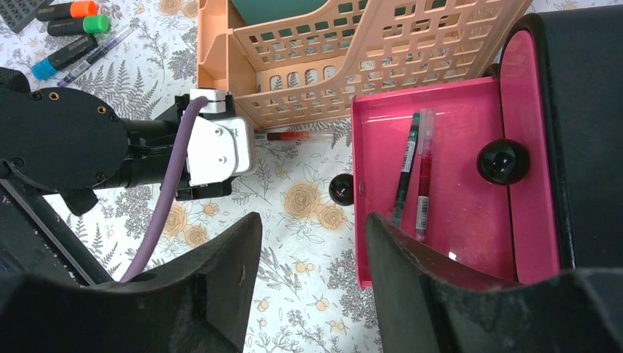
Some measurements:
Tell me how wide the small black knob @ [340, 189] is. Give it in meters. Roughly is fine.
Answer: 0.02 m.
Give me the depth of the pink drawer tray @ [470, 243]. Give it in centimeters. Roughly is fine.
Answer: 27 cm.
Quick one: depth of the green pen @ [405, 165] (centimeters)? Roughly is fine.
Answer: 29 cm.
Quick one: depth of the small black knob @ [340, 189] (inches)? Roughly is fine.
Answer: 11 in.
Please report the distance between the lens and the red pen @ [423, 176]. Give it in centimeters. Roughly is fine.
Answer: 29 cm.
